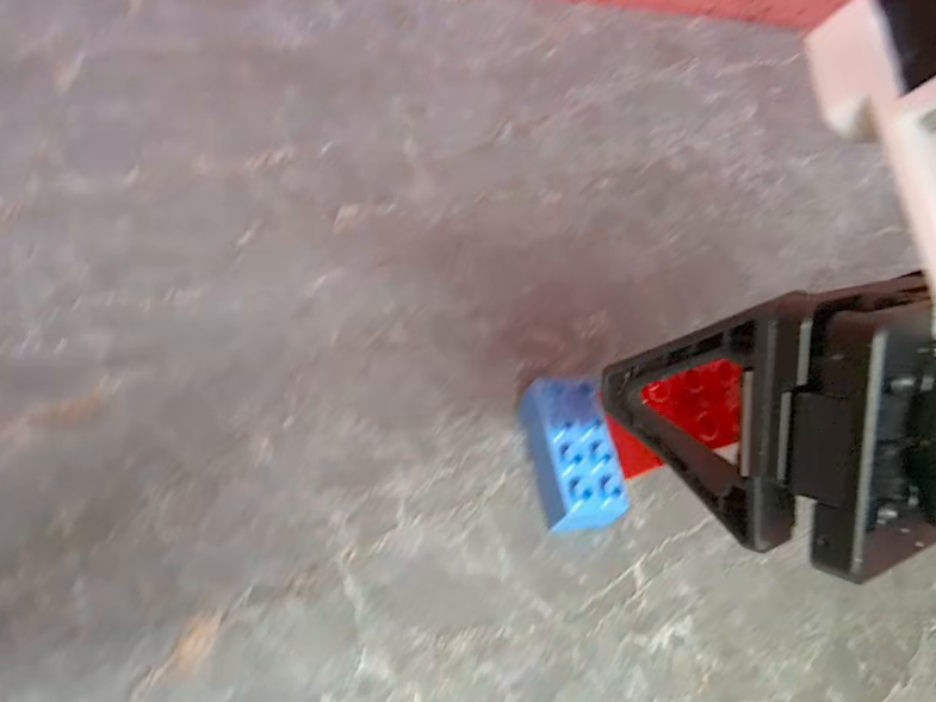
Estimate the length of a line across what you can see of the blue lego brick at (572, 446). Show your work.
Physical size ~ 6.6 cm
Opposite edges: (556, 380), (592, 528)
Size in the image = sqrt((592 - 556)**2 + (528 - 380)**2) = 152 px
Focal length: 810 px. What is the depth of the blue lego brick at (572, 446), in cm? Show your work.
Depth = focal length * physical size / size in the image = 810 * 6.6 / 152 = 35.2 cm
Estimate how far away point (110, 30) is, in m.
0.393
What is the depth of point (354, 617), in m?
0.317
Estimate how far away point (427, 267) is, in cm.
40.4
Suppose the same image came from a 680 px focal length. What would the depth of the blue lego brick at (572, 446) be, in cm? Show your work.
Depth = focal length * physical size / size in the image = 680 * 6.6 / 152 = 29.5 cm
